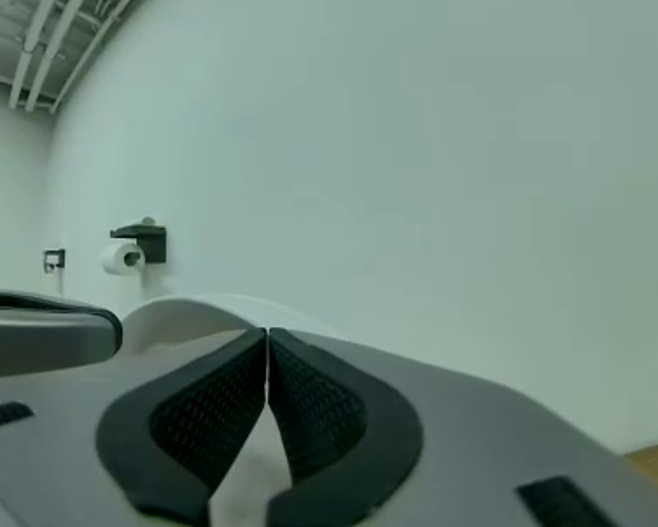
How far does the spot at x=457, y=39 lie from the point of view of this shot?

Approximately 31.5 cm.

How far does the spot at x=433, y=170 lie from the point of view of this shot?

Approximately 36.0 cm.

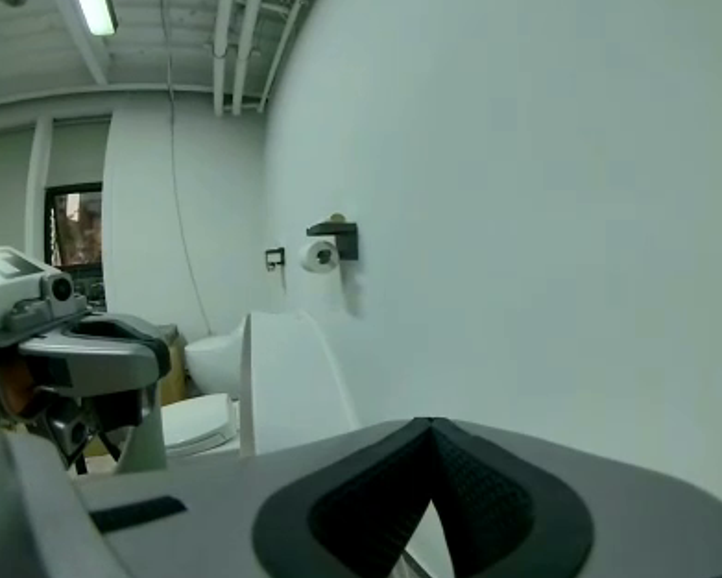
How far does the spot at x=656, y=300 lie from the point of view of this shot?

Approximately 16.0 cm.

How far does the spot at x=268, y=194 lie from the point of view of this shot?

Approximately 223.0 cm.

